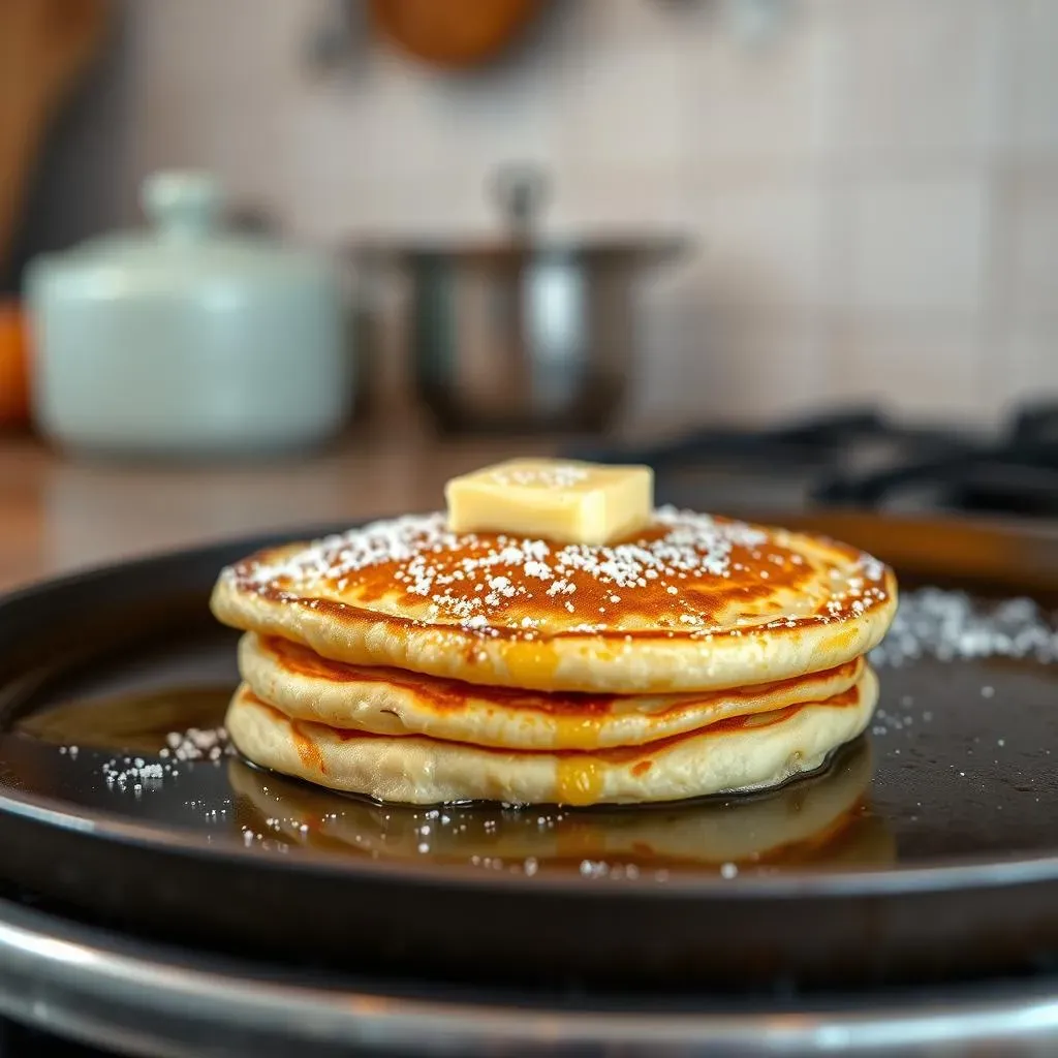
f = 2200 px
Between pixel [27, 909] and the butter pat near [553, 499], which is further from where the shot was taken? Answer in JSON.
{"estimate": "butter pat near [553, 499]"}
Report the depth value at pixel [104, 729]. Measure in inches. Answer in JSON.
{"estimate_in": 15.2}
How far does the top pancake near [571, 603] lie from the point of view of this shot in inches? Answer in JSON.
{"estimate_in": 14.3}
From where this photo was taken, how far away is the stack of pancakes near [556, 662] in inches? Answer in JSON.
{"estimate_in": 13.8}
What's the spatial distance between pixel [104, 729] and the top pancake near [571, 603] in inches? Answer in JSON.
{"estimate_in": 3.4}
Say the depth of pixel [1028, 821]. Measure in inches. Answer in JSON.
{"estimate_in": 13.7}
